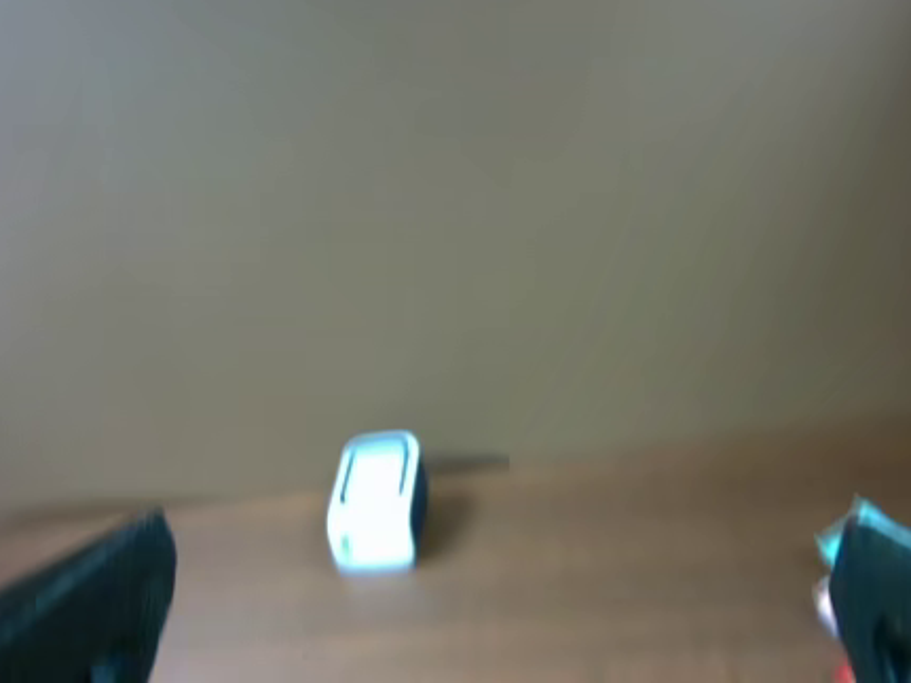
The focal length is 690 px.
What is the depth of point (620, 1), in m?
0.633
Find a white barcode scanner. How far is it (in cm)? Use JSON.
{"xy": [375, 514], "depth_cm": 69.3}
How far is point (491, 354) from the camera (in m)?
0.779
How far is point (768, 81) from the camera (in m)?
0.653
